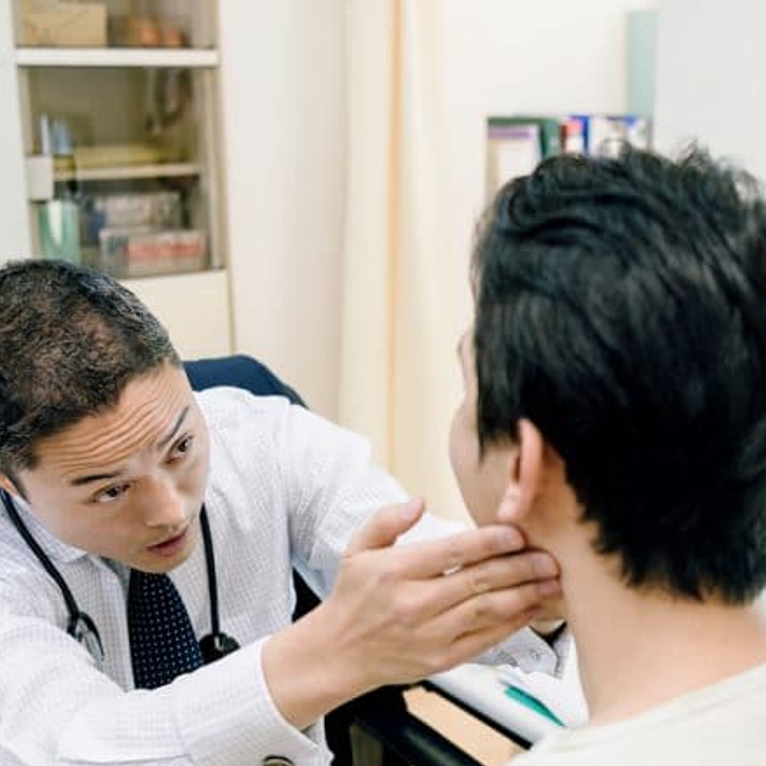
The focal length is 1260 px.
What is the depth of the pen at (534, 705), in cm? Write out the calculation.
Edges: (504, 688), (564, 724)
Real size across the view ≈ 8.5 cm
Size in pixels = √((564 - 504)² + (724 - 688)²) = 70 px
Distance from the camera = focal length × real size / size in pixels = 1260 × 8.5 / 70 = 153.0 cm
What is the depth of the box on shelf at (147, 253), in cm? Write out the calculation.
Edges: (99, 257), (209, 251)
Real size across the view ≈ 26.9 cm
Size in pixels = √((209 - 99)² + (257 - 251)²) = 110 px
Distance from the camera = focal length × real size / size in pixels = 1260 × 26.9 / 110 = 308.1 cm
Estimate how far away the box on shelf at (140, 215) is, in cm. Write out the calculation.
Edges: (83, 220), (184, 206)
Real size across the view ≈ 25.4 cm
Size in pixels = √((184 - 83)² + (220 - 206)²) = 102 px
Distance from the camera = focal length × real size / size in pixels = 1260 × 25.4 / 102 = 313.8 cm
